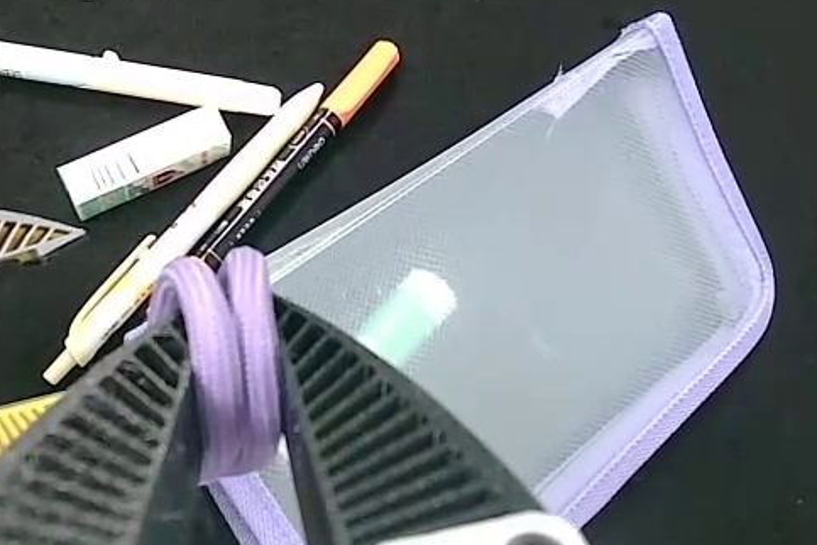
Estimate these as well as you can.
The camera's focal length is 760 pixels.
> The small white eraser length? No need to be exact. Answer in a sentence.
In the real world, the longest dimension of the small white eraser is about 0.06 m.
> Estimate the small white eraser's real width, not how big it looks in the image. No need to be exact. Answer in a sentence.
The estimated width of the small white eraser is 0.02 m.
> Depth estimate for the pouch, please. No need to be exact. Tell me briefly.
The pouch lies at roughly 0.29 m from the camera.
